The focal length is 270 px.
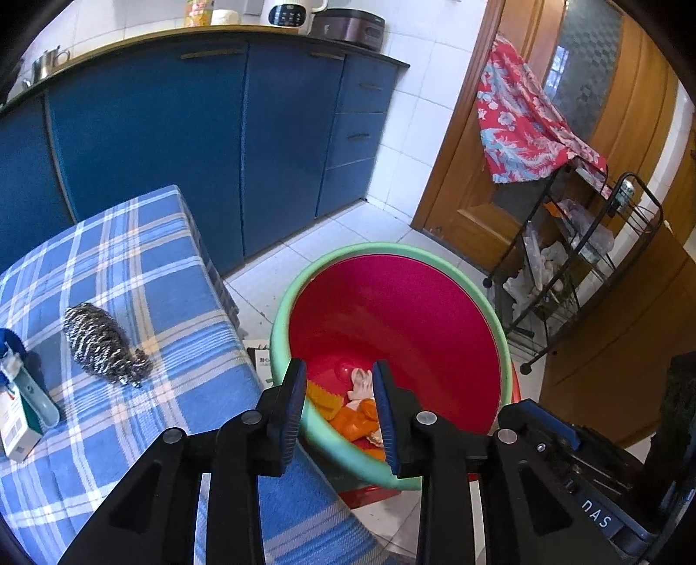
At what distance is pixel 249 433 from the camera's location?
0.069 m

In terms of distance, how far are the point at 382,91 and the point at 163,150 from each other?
904 millimetres

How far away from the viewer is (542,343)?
0.856m

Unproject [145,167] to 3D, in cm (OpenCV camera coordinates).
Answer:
(-42.5, -27.9, 41.7)

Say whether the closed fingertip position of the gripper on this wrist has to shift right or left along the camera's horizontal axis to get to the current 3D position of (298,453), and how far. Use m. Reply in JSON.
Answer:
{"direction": "left", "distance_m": 0.024}

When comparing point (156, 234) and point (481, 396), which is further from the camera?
point (481, 396)

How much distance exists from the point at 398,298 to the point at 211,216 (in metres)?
0.601

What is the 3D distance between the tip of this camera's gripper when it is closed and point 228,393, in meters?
0.076

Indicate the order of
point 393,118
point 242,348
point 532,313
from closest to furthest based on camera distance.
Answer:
point 242,348 → point 532,313 → point 393,118

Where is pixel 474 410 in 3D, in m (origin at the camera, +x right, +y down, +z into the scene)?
(0.150, 0.128, 0.258)

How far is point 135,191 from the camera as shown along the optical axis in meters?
0.427

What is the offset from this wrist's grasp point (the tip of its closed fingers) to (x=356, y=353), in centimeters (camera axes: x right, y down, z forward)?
(2.5, 5.7, 29.9)

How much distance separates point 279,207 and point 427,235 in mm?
766

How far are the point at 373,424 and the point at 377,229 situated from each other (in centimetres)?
104.3

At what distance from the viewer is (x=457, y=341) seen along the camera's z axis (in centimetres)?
31.8

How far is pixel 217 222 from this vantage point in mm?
710

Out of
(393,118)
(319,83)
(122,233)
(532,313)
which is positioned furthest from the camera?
(393,118)

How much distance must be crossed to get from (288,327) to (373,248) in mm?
139

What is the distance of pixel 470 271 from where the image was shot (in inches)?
46.66

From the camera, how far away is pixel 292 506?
0.111 meters

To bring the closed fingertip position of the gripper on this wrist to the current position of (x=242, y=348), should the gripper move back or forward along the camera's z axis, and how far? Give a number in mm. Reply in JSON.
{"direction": "forward", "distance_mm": 45}

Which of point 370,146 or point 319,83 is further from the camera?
point 370,146

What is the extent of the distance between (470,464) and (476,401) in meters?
0.241

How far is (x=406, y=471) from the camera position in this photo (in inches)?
2.55

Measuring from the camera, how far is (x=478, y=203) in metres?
1.037

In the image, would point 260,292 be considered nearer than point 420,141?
Yes

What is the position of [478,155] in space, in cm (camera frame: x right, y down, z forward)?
(56.9, -58.8, 90.5)
